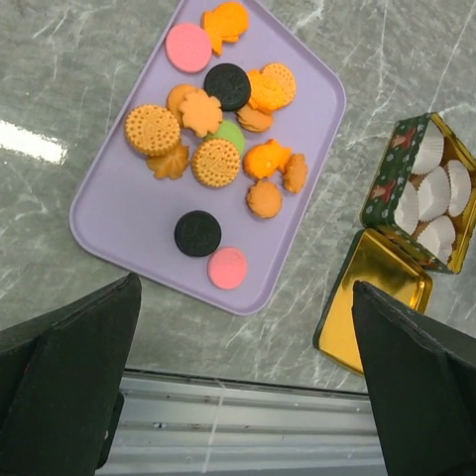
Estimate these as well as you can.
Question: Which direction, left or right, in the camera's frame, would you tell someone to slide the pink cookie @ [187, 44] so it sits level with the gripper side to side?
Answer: right

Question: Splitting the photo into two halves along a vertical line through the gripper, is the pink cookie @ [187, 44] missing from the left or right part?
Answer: right

